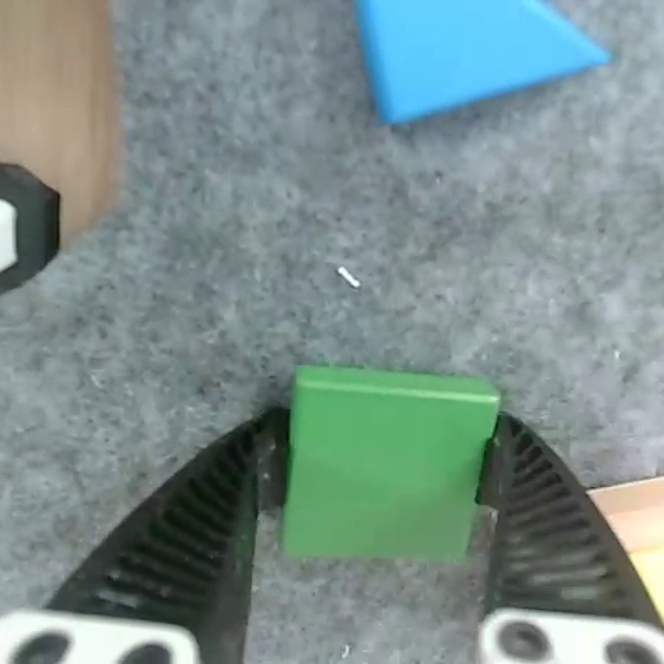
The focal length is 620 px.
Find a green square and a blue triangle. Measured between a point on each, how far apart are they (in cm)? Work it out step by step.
Green square: at (386, 462), depth ≈ 11.5 cm
Blue triangle: at (469, 50), depth ≈ 9.5 cm
Offset in the image plane ≈ 6.8 cm
Depth offset = 11.5 - 9.5 = 2.0 cm
Distance = √(offset in the image plane² + depth offset²) = √(6.8² + 2.0²) = 7.1 cm
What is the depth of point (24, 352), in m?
0.117
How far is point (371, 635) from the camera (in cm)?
14.4
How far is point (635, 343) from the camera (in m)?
0.124
